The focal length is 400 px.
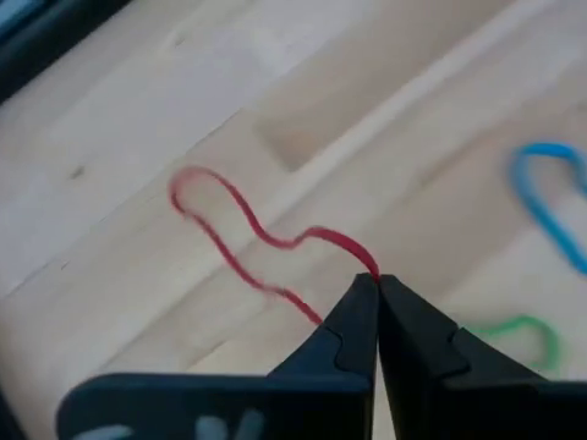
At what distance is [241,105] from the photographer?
214mm

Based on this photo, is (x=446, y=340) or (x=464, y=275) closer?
(x=446, y=340)

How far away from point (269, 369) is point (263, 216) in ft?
0.243

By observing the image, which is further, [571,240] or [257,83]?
[257,83]

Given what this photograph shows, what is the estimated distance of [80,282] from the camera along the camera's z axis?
215mm

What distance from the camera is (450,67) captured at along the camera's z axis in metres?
0.196

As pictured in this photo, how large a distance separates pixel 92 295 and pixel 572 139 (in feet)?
0.827

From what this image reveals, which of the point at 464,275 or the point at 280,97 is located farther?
the point at 280,97

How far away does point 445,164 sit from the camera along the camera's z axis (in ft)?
0.619

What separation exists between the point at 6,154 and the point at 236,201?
0.455ft

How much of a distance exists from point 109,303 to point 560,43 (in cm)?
26.4

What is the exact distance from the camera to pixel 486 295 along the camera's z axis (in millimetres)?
176

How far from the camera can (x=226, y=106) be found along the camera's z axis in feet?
0.707

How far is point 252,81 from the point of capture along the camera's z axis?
21.5 centimetres

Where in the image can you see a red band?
(259, 231)

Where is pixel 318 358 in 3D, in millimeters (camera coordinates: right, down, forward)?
(4, 22, 62)

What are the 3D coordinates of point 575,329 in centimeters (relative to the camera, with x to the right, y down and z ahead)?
(12.6, 4.9, 16.6)

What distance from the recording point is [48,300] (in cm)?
21.7
